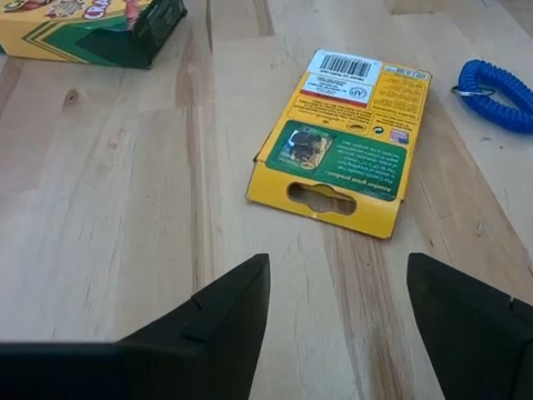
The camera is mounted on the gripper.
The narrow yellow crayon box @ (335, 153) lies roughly 7.6 cm from the fingertips.
